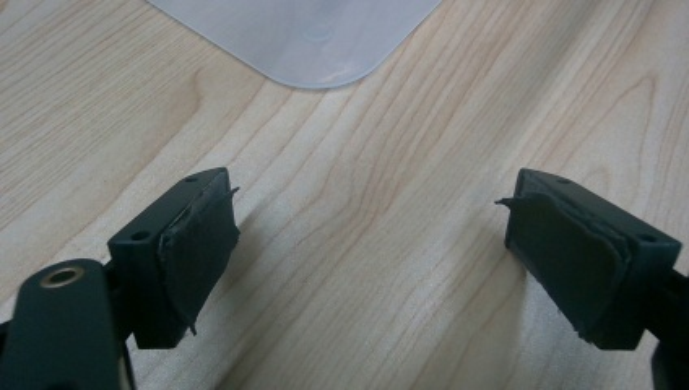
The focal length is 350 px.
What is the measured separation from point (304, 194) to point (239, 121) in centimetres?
3.6

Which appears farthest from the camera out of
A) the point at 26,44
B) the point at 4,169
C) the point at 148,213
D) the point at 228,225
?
the point at 26,44

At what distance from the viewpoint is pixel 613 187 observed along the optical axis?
0.358 ft

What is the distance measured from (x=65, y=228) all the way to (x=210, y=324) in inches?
2.11

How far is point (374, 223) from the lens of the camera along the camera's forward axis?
0.341 ft

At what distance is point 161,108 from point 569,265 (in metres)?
0.13

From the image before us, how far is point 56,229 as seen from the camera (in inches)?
4.03

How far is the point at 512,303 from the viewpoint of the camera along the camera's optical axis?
0.311 feet

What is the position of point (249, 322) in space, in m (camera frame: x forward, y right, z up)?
(0.092, -0.025, -0.033)

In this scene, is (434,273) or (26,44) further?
(26,44)

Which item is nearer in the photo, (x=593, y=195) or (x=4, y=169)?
(x=593, y=195)

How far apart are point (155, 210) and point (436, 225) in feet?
0.24

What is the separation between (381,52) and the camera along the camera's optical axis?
13.1 cm

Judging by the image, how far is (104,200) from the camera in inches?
4.18

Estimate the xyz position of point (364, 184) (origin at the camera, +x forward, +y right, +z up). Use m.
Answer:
(0.109, 0.006, 0.003)

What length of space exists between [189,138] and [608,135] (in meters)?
0.14

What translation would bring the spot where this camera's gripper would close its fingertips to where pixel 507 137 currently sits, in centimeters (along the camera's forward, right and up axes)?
(0.5, 4.4, 2.1)

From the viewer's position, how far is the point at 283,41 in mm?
133

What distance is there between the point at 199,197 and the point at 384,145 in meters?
0.06

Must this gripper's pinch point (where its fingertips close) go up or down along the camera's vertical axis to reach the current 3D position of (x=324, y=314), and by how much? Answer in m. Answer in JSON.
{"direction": "down", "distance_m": 0.030}

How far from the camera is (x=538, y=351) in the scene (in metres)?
0.09

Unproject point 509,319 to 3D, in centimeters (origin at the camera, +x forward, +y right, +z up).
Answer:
(9.3, 4.4, -3.3)

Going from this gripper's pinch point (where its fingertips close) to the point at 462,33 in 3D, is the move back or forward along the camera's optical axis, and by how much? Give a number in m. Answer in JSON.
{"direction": "forward", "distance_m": 0.024}

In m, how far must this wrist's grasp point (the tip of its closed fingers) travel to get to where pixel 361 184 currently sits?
0.008

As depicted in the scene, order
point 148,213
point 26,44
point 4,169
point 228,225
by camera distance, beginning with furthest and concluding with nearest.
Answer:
1. point 26,44
2. point 4,169
3. point 228,225
4. point 148,213

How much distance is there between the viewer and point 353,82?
12.6cm

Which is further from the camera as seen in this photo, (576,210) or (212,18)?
(212,18)
